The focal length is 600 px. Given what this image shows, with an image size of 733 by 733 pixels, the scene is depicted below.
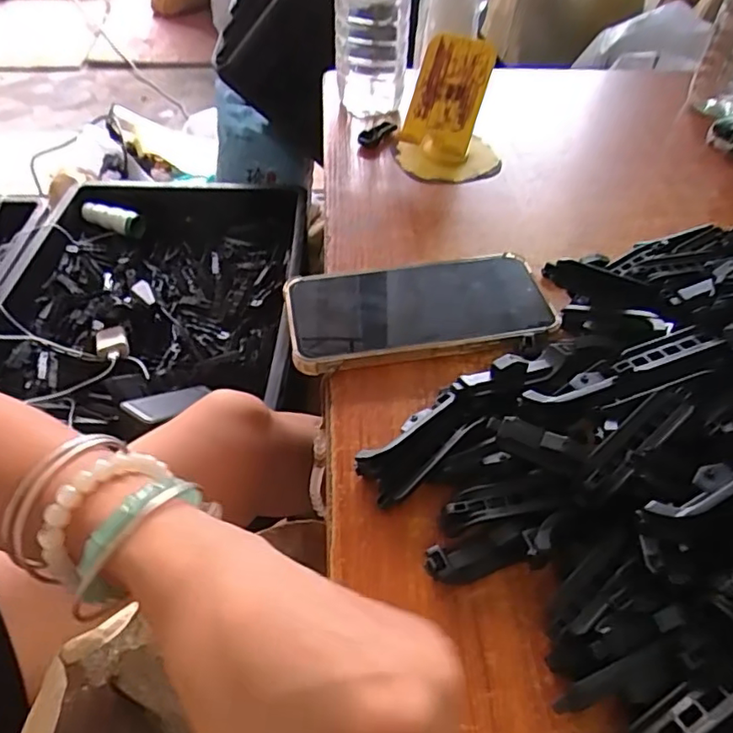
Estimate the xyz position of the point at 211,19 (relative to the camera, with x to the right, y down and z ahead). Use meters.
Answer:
(-0.630, -1.406, 2.420)

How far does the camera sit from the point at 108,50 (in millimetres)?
2294

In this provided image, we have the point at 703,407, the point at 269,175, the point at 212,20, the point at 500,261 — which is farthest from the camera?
the point at 212,20

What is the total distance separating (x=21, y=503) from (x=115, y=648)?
100 mm

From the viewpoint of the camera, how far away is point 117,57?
2.269 meters

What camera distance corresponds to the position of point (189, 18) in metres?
2.440

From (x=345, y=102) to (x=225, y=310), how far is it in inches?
15.19

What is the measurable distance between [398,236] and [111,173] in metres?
0.973

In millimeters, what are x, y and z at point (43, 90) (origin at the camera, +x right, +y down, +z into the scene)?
(-1126, -961, 2079)

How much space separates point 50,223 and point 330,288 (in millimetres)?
758

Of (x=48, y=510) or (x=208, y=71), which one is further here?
(x=208, y=71)

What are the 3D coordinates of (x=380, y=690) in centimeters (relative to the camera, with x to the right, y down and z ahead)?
(0.4, 8.2, 15.1)

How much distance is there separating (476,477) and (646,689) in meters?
0.110

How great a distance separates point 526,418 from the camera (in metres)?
0.297

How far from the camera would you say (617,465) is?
0.270m

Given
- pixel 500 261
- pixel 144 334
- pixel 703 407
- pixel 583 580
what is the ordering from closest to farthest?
1. pixel 583 580
2. pixel 703 407
3. pixel 500 261
4. pixel 144 334

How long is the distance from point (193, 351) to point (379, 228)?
464 mm

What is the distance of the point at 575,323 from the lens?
378 mm

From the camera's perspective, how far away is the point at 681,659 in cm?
22.1

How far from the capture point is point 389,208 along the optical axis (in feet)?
1.583

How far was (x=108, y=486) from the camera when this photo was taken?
0.222 meters

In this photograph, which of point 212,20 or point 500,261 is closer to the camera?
point 500,261

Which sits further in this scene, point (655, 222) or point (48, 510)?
point (655, 222)
